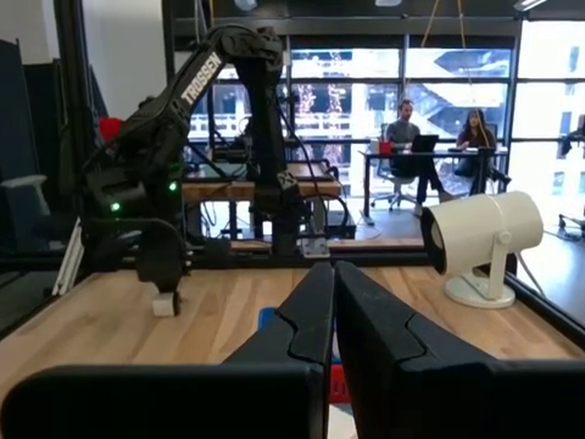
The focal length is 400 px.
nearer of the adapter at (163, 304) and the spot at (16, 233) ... the adapter at (163, 304)
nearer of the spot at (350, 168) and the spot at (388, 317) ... the spot at (388, 317)
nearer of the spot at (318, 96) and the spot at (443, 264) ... the spot at (443, 264)
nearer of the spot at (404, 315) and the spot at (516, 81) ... the spot at (404, 315)
